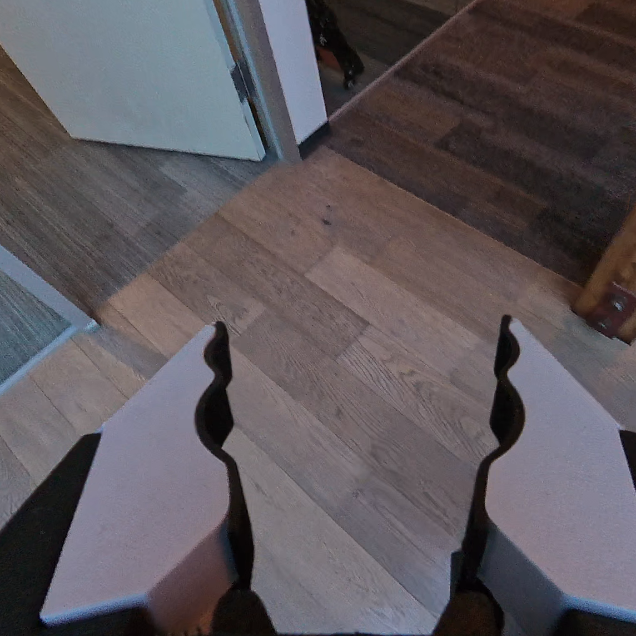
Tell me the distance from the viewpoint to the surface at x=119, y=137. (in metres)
2.041 m.
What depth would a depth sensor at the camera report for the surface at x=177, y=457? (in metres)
0.084 m.
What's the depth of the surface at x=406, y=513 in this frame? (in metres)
1.072 m.
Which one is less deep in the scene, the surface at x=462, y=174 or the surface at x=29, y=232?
The surface at x=462, y=174.
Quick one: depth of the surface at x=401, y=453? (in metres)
1.153 m.
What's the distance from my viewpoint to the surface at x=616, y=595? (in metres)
0.053 m.
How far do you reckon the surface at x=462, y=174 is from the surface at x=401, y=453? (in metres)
1.055 m.
